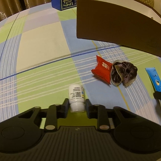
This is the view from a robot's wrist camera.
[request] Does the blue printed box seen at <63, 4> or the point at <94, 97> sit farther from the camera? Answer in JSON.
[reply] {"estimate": "blue printed box seen at <63, 4>"}
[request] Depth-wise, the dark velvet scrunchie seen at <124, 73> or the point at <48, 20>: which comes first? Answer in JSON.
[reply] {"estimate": "dark velvet scrunchie seen at <124, 73>"}
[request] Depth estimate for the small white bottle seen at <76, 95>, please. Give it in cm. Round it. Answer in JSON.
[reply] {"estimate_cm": 15}
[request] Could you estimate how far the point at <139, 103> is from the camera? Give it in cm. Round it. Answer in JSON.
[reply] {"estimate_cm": 17}
